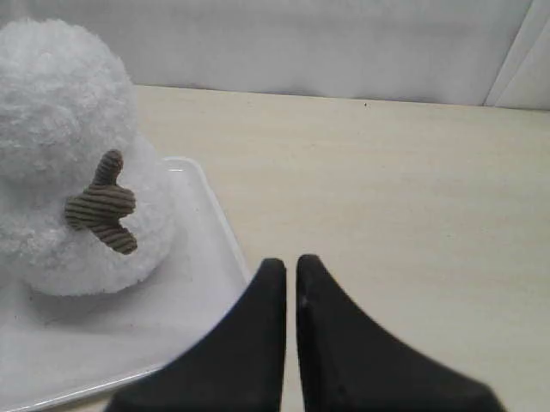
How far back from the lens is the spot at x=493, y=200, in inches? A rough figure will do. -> about 19 inches
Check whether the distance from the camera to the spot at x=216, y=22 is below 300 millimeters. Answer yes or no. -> no
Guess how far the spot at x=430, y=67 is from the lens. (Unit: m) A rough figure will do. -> about 0.68 meters
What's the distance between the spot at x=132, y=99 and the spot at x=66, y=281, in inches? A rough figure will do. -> about 5 inches
